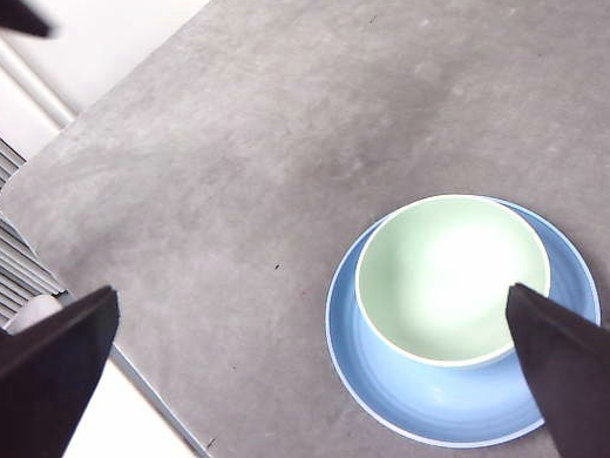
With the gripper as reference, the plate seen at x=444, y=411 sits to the right.
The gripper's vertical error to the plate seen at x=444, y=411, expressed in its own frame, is 218 mm down.
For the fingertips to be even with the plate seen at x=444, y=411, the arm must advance 183 mm.
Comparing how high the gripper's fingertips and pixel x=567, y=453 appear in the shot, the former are higher.
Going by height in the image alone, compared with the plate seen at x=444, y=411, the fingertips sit higher.
